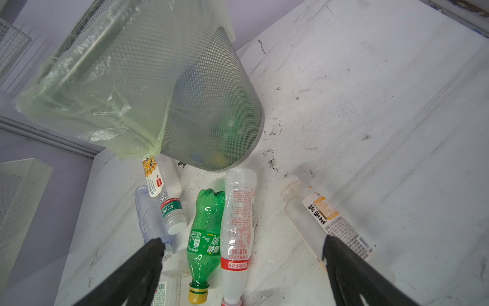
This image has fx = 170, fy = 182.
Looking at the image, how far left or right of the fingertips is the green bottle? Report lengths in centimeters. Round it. Left: 6 centimetres.
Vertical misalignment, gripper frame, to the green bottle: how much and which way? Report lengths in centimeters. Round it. Down: 17 centimetres.
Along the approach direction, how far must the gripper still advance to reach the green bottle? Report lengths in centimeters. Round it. 12 centimetres.
